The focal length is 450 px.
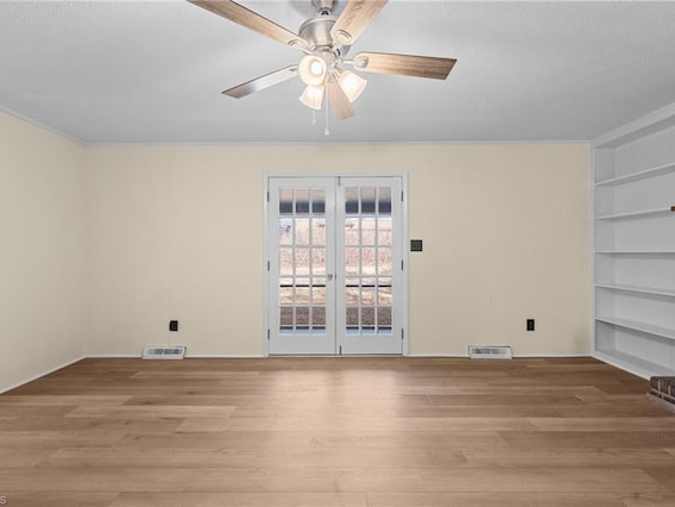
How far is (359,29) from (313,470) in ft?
7.06

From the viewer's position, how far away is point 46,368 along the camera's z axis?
424cm

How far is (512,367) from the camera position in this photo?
443cm

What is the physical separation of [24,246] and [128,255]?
108 centimetres

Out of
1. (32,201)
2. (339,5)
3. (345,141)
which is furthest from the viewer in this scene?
(345,141)

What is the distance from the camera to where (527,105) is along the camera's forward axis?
3.63 m

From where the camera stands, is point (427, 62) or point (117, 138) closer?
point (427, 62)

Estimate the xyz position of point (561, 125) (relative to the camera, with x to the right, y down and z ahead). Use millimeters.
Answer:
(2093, -1193, 4224)

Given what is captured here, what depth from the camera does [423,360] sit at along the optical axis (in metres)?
4.72

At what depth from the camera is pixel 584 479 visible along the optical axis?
7.48 ft

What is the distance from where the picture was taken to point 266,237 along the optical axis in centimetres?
489

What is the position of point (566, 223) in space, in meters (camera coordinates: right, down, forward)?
(2.45, -0.32, 4.85)

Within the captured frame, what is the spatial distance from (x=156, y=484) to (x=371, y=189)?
3483 millimetres

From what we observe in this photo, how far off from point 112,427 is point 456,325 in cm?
340

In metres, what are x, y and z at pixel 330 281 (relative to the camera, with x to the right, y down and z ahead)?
(-0.07, 0.30, 4.90)

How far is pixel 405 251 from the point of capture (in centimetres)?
487

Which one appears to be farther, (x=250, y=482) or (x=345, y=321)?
(x=345, y=321)

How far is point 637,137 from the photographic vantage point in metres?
4.36

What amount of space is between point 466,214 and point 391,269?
1.00 m

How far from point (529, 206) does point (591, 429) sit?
2.59m

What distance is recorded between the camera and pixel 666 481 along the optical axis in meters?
2.25

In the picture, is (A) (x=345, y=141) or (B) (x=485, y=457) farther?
(A) (x=345, y=141)

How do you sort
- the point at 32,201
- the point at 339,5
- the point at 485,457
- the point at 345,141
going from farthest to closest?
1. the point at 345,141
2. the point at 32,201
3. the point at 485,457
4. the point at 339,5
